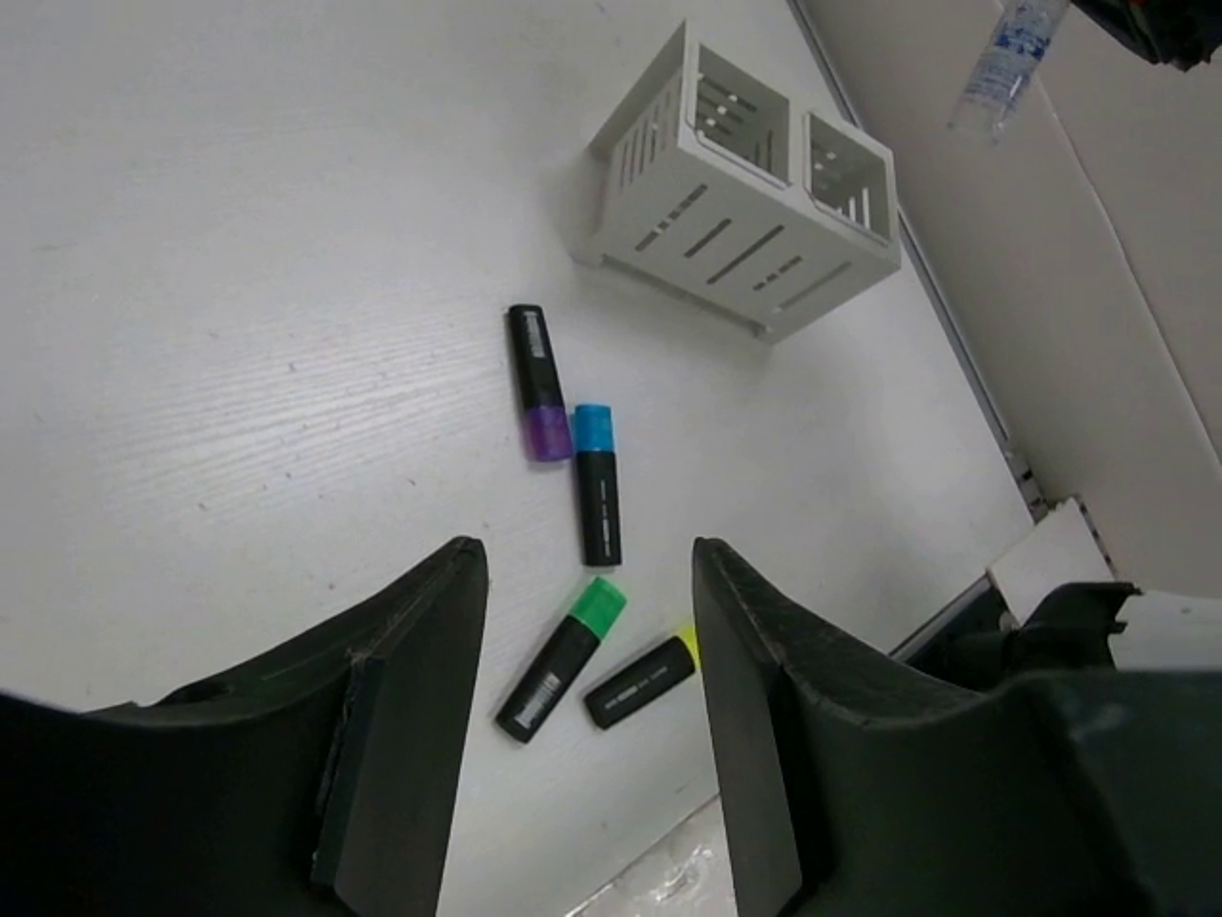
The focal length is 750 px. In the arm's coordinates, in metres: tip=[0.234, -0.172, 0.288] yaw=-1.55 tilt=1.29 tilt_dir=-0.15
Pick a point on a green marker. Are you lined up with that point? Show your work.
Green marker: pixel (562, 658)
Going straight down, the gripper lands at: (332, 670)
Gap right in the picture ≈ 0.121 m
Gap up in the picture ≈ 0.010 m
Picture right, in the arm's axes = (cos(yaw), sin(yaw)) = (cos(-1.55), sin(-1.55)) = (0.021, -1.000)
Picture up, in the arm's axes = (-sin(yaw), cos(yaw)) = (1.000, 0.021)
Move = gap right * picture right + gap up * picture up = 0.121 * (0.021, -1.000) + 0.010 * (1.000, 0.021) = (0.013, -0.121) m
Target = tip + move = (0.234, -0.172) + (0.013, -0.121) = (0.247, -0.293) m
Length of the move = sqrt(0.013^2 + (-0.121)^2) = 0.122 m
Lined up (within 0.02 m)? 0.122 >= 0.02, so no
